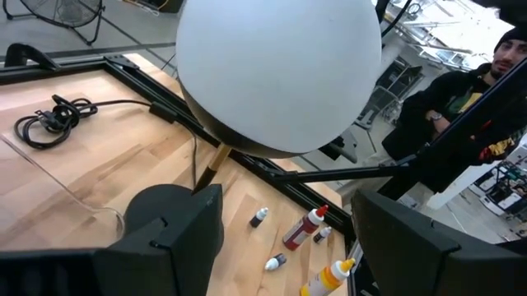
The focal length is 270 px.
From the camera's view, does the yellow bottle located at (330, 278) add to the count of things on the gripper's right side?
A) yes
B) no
A
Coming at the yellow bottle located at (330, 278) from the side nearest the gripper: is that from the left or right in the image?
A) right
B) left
B
